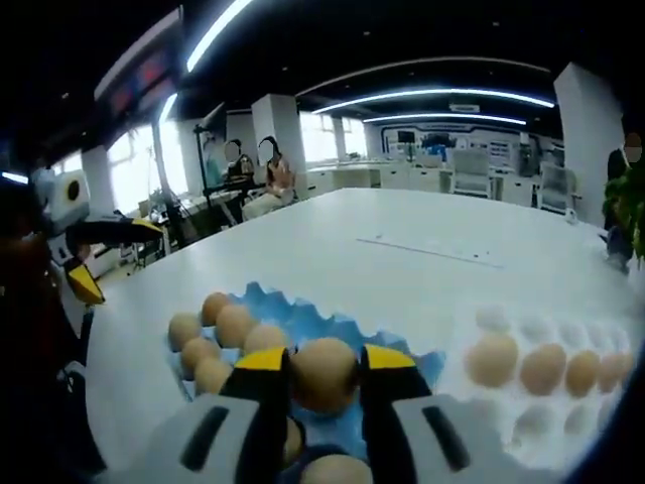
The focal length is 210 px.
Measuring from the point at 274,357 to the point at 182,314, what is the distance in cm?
15.8

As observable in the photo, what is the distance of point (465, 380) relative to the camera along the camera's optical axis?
100mm

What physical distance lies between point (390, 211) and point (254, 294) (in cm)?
47.9

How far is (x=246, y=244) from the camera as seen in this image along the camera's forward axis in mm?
493

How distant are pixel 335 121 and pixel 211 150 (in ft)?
16.491

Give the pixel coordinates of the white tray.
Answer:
[534, 403]

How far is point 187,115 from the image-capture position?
317.9cm

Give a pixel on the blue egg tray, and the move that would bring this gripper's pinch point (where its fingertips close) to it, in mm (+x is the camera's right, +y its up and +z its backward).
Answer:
(302,318), offset (-33, -13, -74)

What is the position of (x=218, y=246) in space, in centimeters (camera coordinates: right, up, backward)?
(-28.1, 0.6, -50.6)

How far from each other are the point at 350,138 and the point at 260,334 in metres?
6.503

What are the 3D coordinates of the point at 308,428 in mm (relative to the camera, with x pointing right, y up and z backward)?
(-10, -111, -96)

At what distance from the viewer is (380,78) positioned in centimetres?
311.9

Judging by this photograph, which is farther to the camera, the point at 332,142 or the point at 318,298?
the point at 332,142

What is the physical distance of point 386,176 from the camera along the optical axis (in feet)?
8.068

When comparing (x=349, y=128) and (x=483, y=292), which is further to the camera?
(x=349, y=128)

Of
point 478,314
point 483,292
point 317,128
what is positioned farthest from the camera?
point 317,128

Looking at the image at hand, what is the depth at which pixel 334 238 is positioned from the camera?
45.4 cm

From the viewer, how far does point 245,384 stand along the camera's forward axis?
0.210 feet

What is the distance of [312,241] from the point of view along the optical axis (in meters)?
0.455
